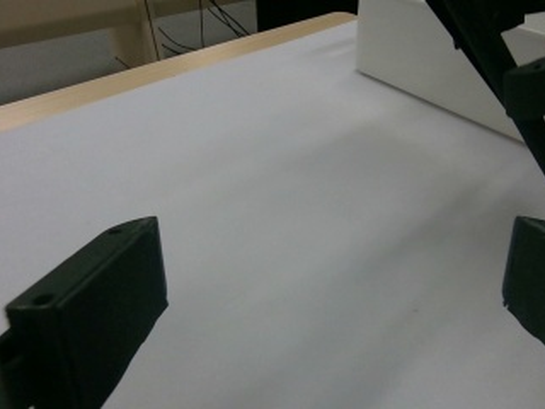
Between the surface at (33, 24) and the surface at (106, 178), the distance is 143.0 centimeters.
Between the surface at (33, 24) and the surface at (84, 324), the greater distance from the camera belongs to the surface at (33, 24).
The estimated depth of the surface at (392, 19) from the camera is 35.8 centimeters.
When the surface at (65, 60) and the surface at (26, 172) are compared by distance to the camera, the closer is the surface at (26, 172).
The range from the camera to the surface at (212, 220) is 26.4 centimeters.
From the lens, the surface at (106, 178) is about 29.9 centimeters away.
